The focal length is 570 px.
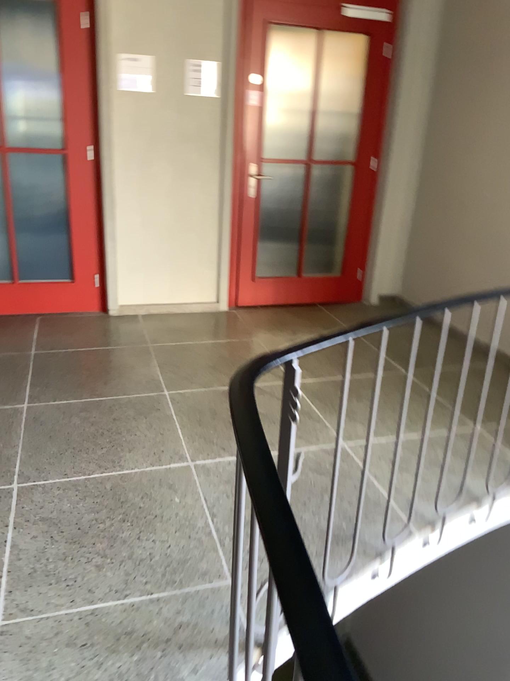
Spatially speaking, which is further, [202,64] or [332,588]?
[202,64]

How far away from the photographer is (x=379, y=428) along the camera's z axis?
274 cm

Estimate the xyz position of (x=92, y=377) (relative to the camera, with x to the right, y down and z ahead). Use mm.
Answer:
(-892, 214, 3119)

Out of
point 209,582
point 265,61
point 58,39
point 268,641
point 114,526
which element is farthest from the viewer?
point 265,61

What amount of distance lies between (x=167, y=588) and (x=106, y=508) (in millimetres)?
467

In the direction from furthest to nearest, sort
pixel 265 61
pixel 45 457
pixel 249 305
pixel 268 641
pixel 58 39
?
pixel 249 305, pixel 265 61, pixel 58 39, pixel 45 457, pixel 268 641

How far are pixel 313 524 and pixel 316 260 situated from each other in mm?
3205

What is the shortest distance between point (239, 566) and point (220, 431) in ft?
5.24

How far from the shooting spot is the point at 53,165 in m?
3.76

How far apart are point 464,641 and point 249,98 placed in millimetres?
4101

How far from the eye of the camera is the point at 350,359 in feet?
7.96

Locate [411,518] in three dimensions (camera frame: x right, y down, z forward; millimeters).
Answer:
(608, 703, 2229)

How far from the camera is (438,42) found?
13.5ft

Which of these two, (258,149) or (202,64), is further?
(258,149)

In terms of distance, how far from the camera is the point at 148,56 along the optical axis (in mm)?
3609

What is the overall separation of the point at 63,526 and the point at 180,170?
8.66 feet

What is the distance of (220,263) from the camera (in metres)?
4.24

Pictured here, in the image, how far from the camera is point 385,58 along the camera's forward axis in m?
4.07

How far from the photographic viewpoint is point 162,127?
3791 millimetres

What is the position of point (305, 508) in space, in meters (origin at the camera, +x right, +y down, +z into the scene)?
(0.19, 0.65, 2.20)

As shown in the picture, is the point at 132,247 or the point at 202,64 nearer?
the point at 202,64

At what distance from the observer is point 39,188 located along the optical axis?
3760 mm

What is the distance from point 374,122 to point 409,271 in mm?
1190
